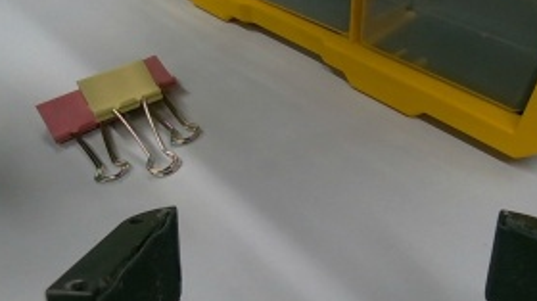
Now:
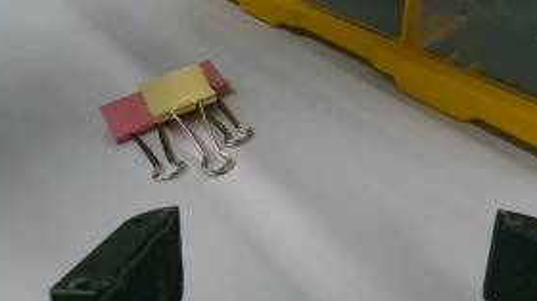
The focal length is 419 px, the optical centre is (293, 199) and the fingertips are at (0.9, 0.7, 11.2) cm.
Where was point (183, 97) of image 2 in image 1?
[126, 94]
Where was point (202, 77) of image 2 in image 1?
[146, 74]
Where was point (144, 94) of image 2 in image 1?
[85, 93]
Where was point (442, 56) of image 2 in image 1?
[390, 52]
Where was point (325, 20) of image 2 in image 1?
[274, 14]
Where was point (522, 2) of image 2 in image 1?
out of view
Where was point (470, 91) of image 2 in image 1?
[418, 86]
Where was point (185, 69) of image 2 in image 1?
[128, 66]
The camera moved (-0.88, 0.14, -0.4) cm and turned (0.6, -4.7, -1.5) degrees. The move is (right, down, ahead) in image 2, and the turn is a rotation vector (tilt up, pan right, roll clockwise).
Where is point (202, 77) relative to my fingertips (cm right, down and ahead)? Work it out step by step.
In image 1: (146, 74)
Lens distortion: small
Without the rotation = (146, 74) rotated by (-0.6, 4.7, 1.5) degrees = (187, 78)
Disparity in x = 187 − 202 = -15 px
Pixels from centre = 187 − 293 = -106 px
Depth = (focal length × move right − pixels from centre × move ahead) ÷ disparity = (419 × (-0.88) − (-106) × (-0.4)) ÷ (-15) = (-368.72 − 42.4) ÷ (-15) = -411.12 ÷ (-15) = 27.4 cm
Right of the camera = (x − centre x) × depth ÷ focal length = (202 − 293) × 27.4 ÷ 419 = -6.0 cm
Down from the camera = (y − centre y) × depth ÷ focal length = (77 − 199) × 27.4 ÷ 419 = -8.0 cm
From the fingertips = (right, down, depth) − fingertips = (-6.0, -8.0, 27.4) − (0.9, 0.7, 11.2) = (-6.9, -8.7, 16.2) cm
Between the fingers? no
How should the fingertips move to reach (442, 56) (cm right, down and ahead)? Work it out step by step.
In image 1: (390, 52)
Lens distortion: small
Without the rotation = (390, 52) rotated by (-0.6, 4.7, 1.5) degrees = (430, 57)
Disparity in x = 430 − 442 = -12 px
Pixels from centre = 430 − 293 = 137 px
Depth = (focal length × move right − pixels from centre × move ahead) ÷ disparity = (419 × (-0.88) − 137 × (-0.4)) ÷ (-12) = (-368.72 − (-54.8)) ÷ (-12) = -313.92 ÷ (-12) = 26.2 cm
Right of the camera = (x − centre x) × depth ÷ focal length = (442 − 293) × 26.2 ÷ 419 = 9.3 cm
Down from the camera = (y − centre y) × depth ÷ focal length = (56 − 199) × 26.2 ÷ 419 = -8.9 cm
From the fingertips = (right, down, depth) − fingertips = (9.3, -8.9, 26.2) − (0.9, 0.7, 11.2) = (8.4, -9.6, 15.0) cm
Between the fingers? no
